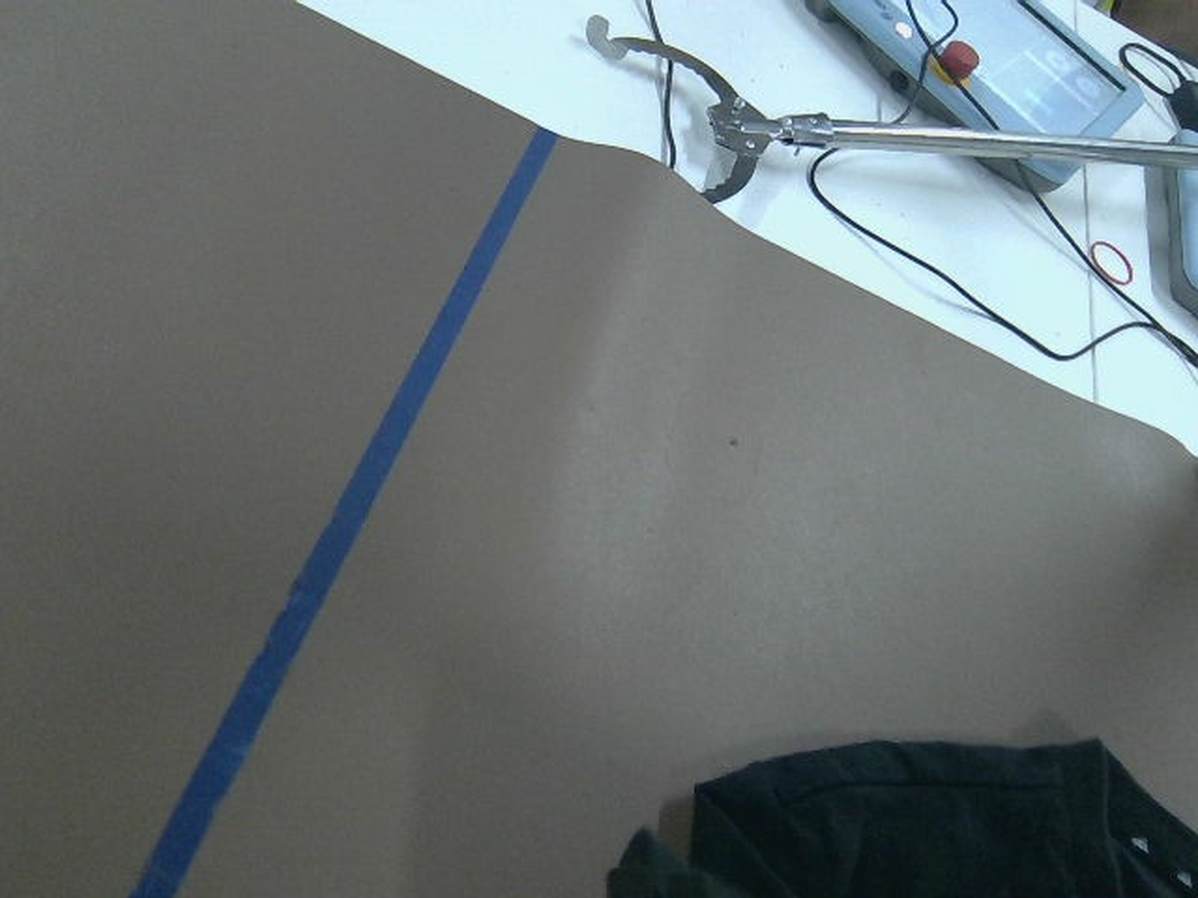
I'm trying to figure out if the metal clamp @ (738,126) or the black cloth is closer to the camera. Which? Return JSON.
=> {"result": "black cloth"}
